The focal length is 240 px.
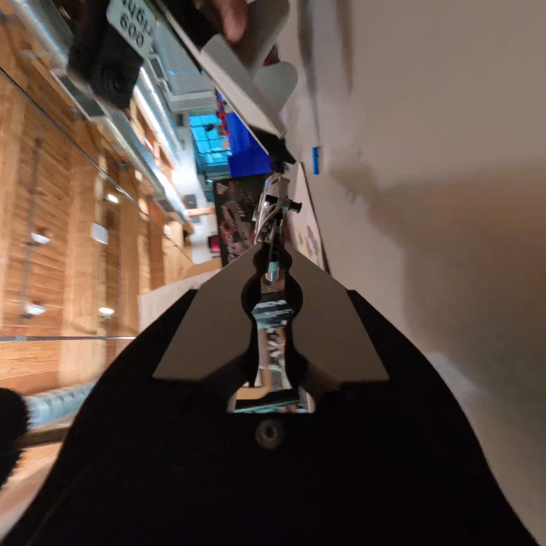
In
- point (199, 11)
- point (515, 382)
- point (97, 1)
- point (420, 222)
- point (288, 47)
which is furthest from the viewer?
point (288, 47)

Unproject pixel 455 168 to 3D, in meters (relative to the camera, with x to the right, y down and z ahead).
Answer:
(0.060, -0.035, 0.079)

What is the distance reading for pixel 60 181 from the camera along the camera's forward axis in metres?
3.441

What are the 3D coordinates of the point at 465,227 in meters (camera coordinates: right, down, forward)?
(0.063, -0.015, 0.079)

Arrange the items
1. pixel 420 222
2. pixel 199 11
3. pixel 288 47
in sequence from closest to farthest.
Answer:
pixel 420 222, pixel 199 11, pixel 288 47

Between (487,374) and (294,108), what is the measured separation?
11.83 inches

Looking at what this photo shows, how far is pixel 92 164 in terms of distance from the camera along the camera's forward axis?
3.733 m

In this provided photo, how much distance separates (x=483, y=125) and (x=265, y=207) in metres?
0.108

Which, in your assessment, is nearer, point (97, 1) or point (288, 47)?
point (97, 1)

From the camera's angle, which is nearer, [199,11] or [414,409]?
[414,409]

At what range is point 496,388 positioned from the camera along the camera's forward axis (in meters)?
0.077

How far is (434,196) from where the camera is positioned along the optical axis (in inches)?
3.50

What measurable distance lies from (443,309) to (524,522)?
67 mm

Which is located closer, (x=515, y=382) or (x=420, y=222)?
(x=515, y=382)

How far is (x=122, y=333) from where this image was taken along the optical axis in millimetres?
4241

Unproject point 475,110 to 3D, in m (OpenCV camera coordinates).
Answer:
(0.059, -0.047, 0.069)

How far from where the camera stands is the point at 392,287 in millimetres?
128

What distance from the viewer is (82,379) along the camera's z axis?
9.984ft

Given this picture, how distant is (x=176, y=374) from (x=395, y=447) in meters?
0.054

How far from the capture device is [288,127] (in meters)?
0.321

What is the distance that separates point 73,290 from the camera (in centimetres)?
328.1

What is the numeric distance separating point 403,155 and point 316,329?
0.084m

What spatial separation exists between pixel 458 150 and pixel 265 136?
0.158 m
